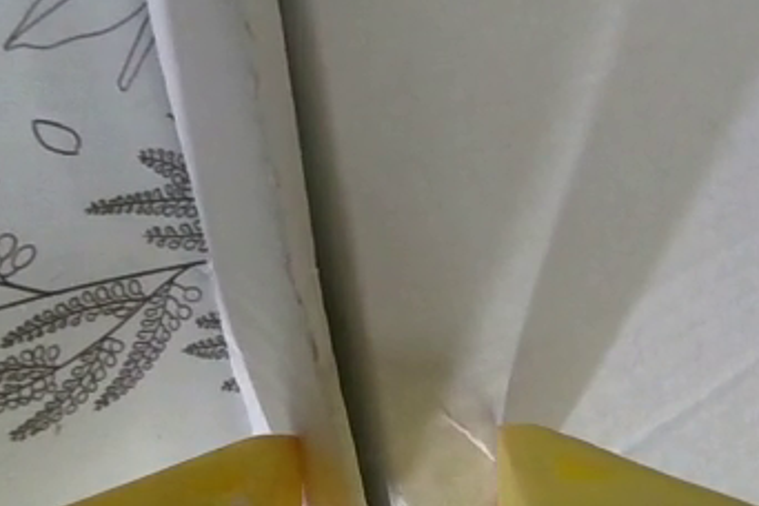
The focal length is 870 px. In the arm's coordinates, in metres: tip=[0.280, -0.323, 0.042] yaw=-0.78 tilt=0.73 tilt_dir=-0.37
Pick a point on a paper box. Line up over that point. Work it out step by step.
Paper box: pixel (675, 21)
Going straight down, the gripper lands at: (384, 465)
Offset right in the picture ≈ 0.050 m
Offset up in the picture ≈ 0.047 m
Picture right, in the arm's axes = (cos(yaw), sin(yaw)) = (cos(-0.78), sin(-0.78)) = (0.711, -0.703)
Picture up, in the arm's axes = (-sin(yaw), cos(yaw)) = (0.703, 0.711)
Move = offset right * picture right + offset up * picture up = 0.050 * (0.711, -0.703) + 0.047 * (0.703, 0.711) = (0.069, -0.002) m
New position = tip + move = (0.280, -0.323) + (0.069, -0.002) = (0.349, -0.325) m
Distance to move = sqrt(0.069^2 + (-0.002)^2) = 0.069 m
Lined up before moving (within 0.02 m)? 0.069 >= 0.02, so no
